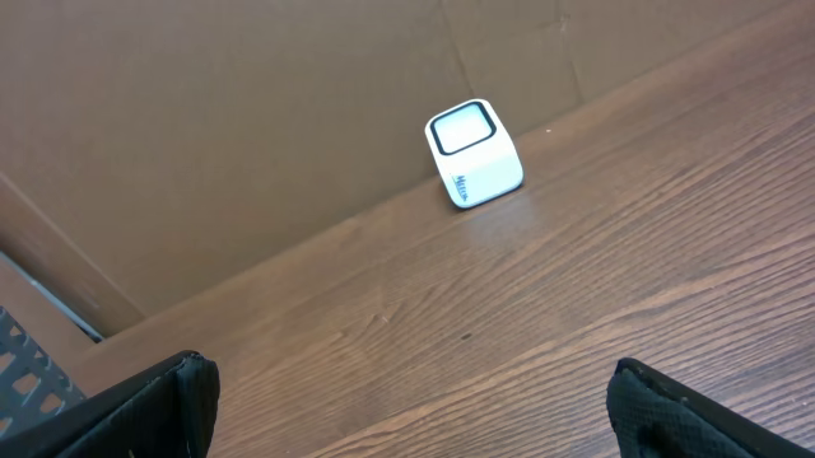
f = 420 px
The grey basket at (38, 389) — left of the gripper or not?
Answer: Yes.
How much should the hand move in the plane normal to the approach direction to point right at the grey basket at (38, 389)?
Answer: 9.5 in to the left; 5.4 in down.
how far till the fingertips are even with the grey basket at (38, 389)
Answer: 4.8 in.
